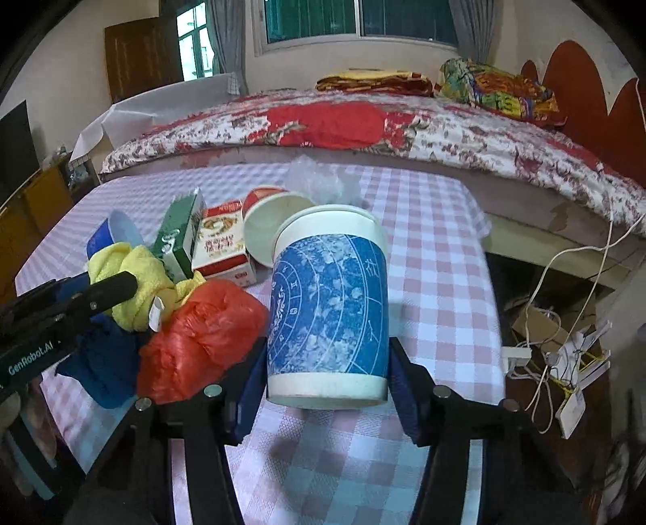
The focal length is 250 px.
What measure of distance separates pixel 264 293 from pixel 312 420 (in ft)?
0.37

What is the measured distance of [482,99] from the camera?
0.73 metres

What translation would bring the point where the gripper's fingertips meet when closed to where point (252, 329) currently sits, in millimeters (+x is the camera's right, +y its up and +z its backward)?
(-47, 4, -20)

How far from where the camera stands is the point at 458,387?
133 mm

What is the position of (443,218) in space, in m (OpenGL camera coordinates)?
(0.137, 0.070, -0.262)

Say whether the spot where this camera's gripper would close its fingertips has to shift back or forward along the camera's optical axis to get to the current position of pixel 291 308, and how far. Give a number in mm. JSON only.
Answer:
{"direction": "back", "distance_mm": 31}

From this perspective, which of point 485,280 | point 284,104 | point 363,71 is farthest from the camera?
point 363,71

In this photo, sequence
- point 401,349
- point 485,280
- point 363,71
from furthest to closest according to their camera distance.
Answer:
point 363,71 > point 485,280 > point 401,349

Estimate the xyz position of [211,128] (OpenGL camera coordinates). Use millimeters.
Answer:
(-273, 356, -463)

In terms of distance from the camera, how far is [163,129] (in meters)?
0.64

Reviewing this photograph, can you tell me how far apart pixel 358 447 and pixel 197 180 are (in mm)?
506

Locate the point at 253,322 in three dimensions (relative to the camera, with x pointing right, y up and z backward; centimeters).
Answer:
(-4.6, -2.8, -15.0)

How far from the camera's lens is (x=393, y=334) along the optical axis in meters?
0.17

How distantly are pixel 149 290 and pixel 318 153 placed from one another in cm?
38.3

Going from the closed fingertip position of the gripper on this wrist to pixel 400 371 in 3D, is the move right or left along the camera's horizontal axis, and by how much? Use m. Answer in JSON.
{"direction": "right", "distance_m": 0.027}

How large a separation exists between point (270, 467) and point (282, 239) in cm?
13.0

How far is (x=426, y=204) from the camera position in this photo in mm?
286

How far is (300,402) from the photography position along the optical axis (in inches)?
3.75

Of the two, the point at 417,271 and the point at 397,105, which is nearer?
the point at 417,271

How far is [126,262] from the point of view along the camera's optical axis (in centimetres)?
14.0

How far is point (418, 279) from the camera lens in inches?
7.91

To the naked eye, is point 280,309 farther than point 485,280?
No

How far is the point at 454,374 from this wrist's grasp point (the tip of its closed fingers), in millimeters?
89

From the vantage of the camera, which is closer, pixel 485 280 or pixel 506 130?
pixel 485 280

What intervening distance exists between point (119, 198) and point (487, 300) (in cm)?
75.0

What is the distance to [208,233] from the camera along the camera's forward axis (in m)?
0.22

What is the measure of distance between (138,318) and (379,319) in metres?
0.15
